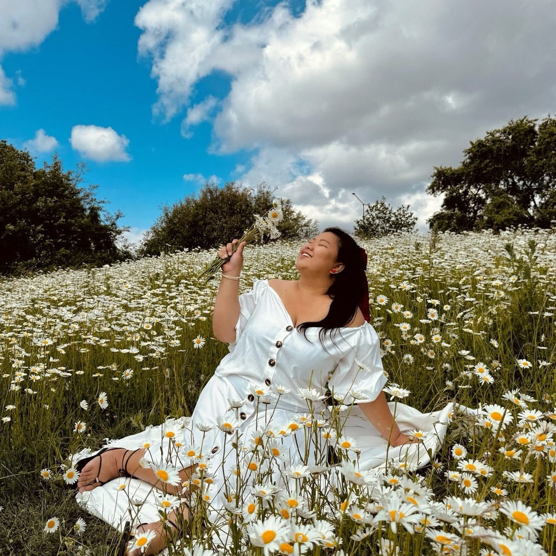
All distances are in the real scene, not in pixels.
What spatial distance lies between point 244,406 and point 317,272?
0.97m

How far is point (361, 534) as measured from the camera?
1.09m

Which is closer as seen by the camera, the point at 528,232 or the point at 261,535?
the point at 261,535

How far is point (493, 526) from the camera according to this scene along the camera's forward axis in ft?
4.47

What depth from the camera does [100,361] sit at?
3.65m

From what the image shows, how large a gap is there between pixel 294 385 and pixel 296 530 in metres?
1.64

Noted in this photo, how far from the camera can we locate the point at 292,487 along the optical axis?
6.71 feet

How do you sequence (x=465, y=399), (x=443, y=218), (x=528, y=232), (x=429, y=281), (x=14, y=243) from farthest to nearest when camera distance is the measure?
(x=443, y=218) > (x=14, y=243) > (x=528, y=232) > (x=429, y=281) > (x=465, y=399)

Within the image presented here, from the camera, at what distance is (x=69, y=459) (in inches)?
90.6

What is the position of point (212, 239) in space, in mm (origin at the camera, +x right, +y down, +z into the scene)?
(-3775, -2182, 23750)

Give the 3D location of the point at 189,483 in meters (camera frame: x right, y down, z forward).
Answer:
(-0.26, 0.61, 1.23)

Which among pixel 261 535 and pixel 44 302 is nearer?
pixel 261 535

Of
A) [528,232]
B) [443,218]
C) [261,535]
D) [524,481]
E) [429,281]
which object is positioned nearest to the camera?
[261,535]

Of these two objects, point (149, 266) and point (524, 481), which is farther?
point (149, 266)

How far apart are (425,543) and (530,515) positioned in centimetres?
75

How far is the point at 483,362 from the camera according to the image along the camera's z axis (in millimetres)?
3254

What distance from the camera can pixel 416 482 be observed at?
1340 mm

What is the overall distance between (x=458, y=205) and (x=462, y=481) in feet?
94.1

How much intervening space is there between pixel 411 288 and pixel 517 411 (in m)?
2.67

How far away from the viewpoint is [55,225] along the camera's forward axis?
1884 centimetres

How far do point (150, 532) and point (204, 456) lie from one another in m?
0.27

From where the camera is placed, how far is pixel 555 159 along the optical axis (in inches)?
924

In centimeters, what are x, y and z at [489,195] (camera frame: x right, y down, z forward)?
(1301, -506, 2556)
